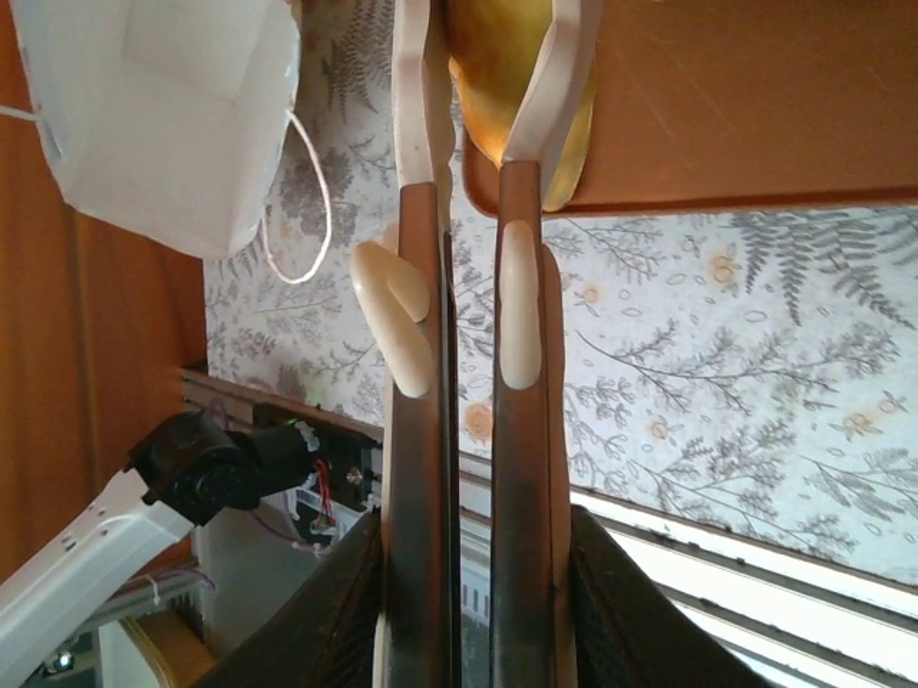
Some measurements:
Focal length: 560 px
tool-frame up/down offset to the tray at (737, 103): up by 5.7 centimetres
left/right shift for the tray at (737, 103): right by 13.2 centimetres
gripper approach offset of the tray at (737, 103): 22.5 centimetres
